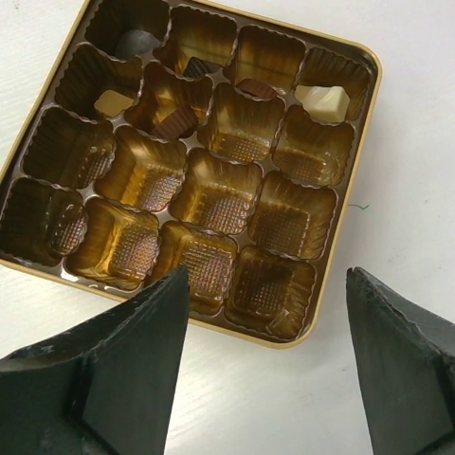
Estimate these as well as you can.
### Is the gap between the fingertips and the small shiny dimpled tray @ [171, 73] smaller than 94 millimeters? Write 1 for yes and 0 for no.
0

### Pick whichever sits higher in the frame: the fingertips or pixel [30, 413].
the fingertips

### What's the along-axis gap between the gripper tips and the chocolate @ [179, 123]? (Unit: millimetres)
126 millimeters

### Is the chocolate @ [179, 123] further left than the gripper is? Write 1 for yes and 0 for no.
1

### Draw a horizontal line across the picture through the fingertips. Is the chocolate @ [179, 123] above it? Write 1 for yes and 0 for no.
1

